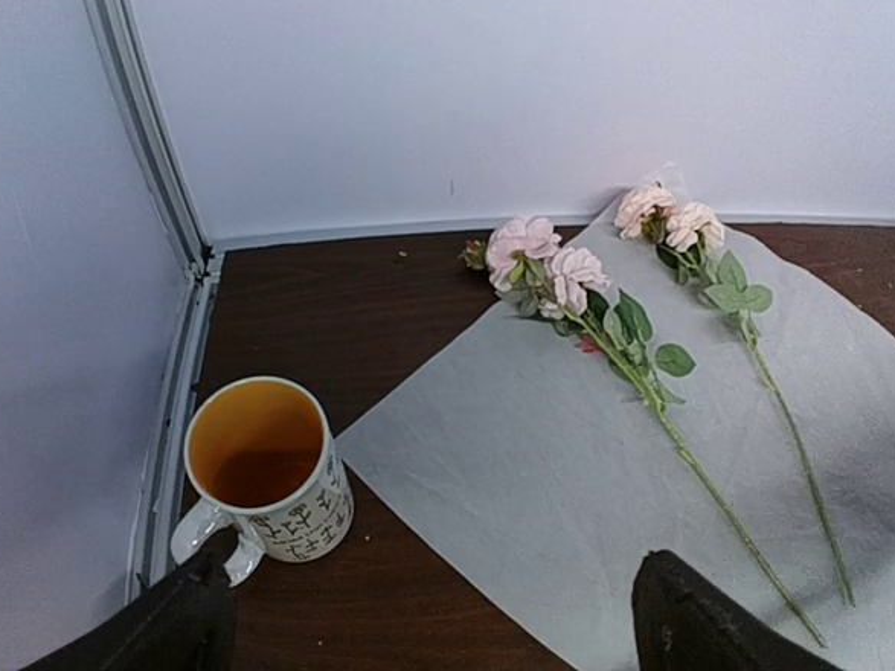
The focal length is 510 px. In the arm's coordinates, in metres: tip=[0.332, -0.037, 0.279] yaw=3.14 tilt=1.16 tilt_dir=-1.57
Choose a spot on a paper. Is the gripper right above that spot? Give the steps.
Paper: pixel (529, 465)
Where the gripper would land: (435, 666)
Offset right in the image ≈ 0.075 m
Offset up in the image ≈ 0.152 m
Image right, in the arm's axes = (cos(yaw), sin(yaw)) = (cos(3.14), sin(3.14)) = (-1.000, 0.002)
Image up, in the arm's axes = (-sin(yaw), cos(yaw)) = (-0.002, -1.000)
Move = offset right · image right + offset up · image up = 0.075 · (-1.000, 0.002) + 0.152 · (-0.002, -1.000) = (-0.075, -0.152) m
New position = tip + move = (0.332, -0.037) + (-0.075, -0.152) = (0.257, -0.189) m
Distance to move = √((-0.075)² + (-0.152)²) = 0.169 m
Lined up (within 0.02 m)? 0.169 ≥ 0.02, so no
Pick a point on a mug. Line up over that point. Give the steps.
Mug: pixel (266, 471)
Where the gripper would land: (435, 666)
Offset right in the image ≈ -0.125 m
Offset up in the image ≈ 0.132 m
Image right, in the arm's axes = (cos(yaw), sin(yaw)) = (cos(3.14), sin(3.14)) = (-1.000, 0.002)
Image up, in the arm's axes = (-sin(yaw), cos(yaw)) = (-0.002, -1.000)
Move = offset right · image right + offset up · image up = -0.125 · (-1.000, 0.002) + 0.132 · (-0.002, -1.000) = (0.125, -0.132) m
New position = tip + move = (0.332, -0.037) + (0.125, -0.132) = (0.457, -0.169) m
Distance to move = √(0.125² + (-0.132)²) = 0.182 m
Lined up before the move (within 0.02 m)? 0.182 ≥ 0.02, so no
